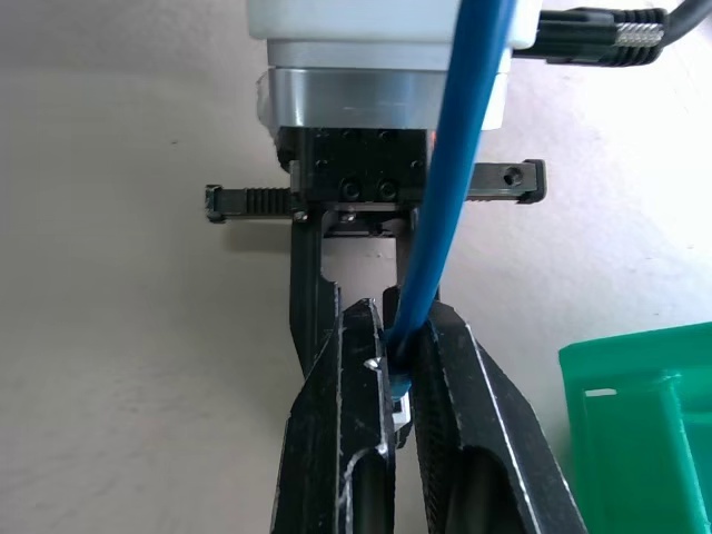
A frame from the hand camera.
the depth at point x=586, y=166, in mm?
around 202 mm
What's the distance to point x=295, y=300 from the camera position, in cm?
around 13.0 cm
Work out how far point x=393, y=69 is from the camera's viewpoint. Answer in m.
around 0.104 m
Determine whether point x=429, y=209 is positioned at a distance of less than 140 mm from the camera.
yep
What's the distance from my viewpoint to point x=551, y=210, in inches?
around 7.5 in
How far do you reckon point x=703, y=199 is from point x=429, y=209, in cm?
around 20.5 cm
